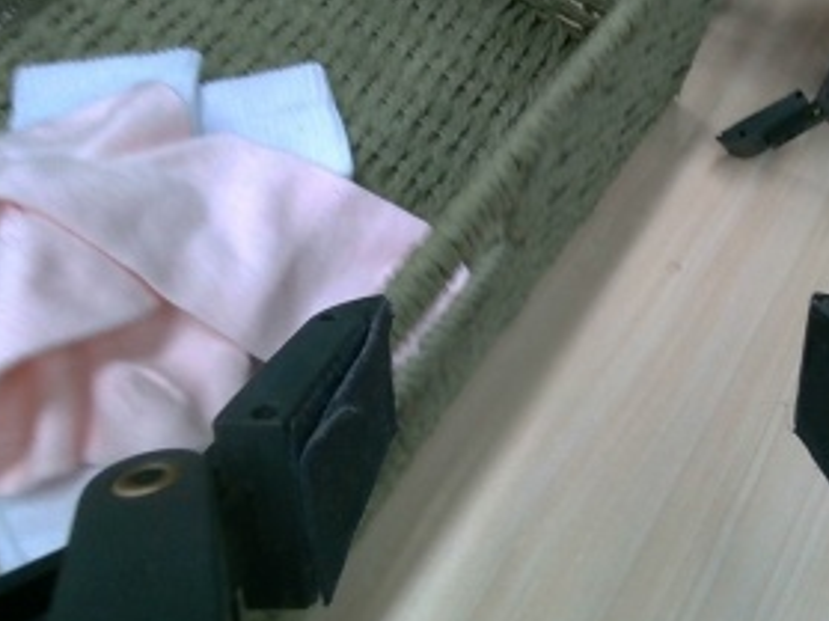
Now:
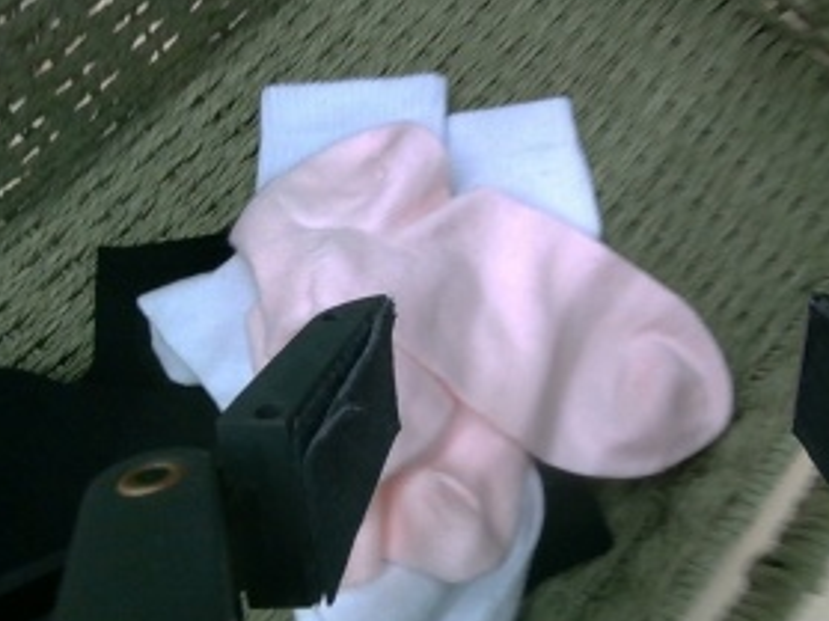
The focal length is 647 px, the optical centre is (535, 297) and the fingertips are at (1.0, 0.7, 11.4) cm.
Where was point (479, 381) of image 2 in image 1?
[189, 284]
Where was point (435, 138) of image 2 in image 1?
[178, 95]
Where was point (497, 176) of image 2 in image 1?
[251, 133]
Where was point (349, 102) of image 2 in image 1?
[101, 75]
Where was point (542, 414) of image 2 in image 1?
[266, 322]
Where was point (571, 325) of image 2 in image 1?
[313, 249]
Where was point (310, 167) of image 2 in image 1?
[47, 125]
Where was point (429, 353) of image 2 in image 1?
[119, 247]
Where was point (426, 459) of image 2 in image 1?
[121, 350]
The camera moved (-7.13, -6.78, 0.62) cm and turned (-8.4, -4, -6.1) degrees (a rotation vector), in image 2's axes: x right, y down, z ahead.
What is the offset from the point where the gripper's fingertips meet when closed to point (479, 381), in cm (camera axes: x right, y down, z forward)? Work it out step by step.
Match in image 1: (189, 284)
Lens distortion: small
With the camera's turn undone = (189, 284) rotated by (8.4, 4, 6.1) degrees = (248, 156)
Disparity in x = 248 - 479 = -231 px
Pixels from centre = 248 - 535 = -287 px
Depth = (focal length · move right - pixels from centre · move ahead) / disparity = (647 · (-7.13) - (-287) · 0.62) / (-231) = (-4613.11 - (-177.94)) / (-231) = -4435.17 / (-231) = 19.2 cm
Right of the camera = (x - centre x) · depth / focal length = (479 - 535) · 19.2 / 647 = -1.7 cm
Down from the camera = (y - centre y) · depth / focal length = (381 - 297) · 19.2 / 647 = 2.5 cm
From the fingertips = (right, down, depth) - fingertips = (-1.7, 2.5, 19.2) - (1.0, 0.7, 11.4) = (-2.7, 1.8, 7.8) cm
Between the fingers? no
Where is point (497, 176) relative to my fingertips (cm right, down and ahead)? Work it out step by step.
Match in image 1: (251, 133)
Lens distortion: small
With the camera's turn undone = (251, 133) rotated by (8.4, 4, 6.1) degrees = (314, 5)
Disparity in x = 314 - 497 = -183 px
Pixels from centre = 314 - 535 = -221 px
Depth = (focal length · move right - pixels from centre · move ahead) / disparity = (647 · (-7.13) - (-221) · 0.62) / (-183) = (-4613.11 - (-137.02)) / (-183) = -4476.09 / (-183) = 24.5 cm
Right of the camera = (x - centre x) · depth / focal length = (497 - 535) · 24.5 / 647 = -1.4 cm
Down from the camera = (y - centre y) · depth / focal length = (176 - 297) · 24.5 / 647 = -4.6 cm
From the fingertips = (right, down, depth) - fingertips = (-1.4, -4.6, 24.5) - (1.0, 0.7, 11.4) = (-2.4, -5.3, 13.1) cm
Between the fingers? no
